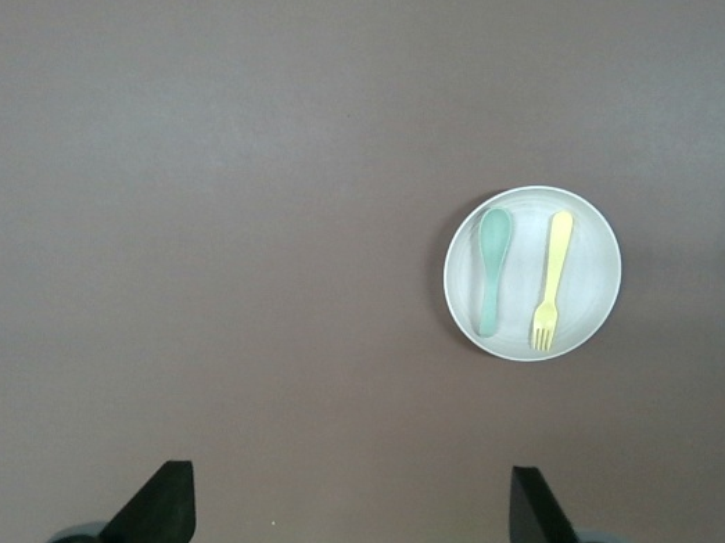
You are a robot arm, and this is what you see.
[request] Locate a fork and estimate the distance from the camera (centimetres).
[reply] (548, 279), 61 centimeters
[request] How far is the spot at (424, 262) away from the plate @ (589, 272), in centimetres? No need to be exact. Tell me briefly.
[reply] Looks like 19 centimeters.
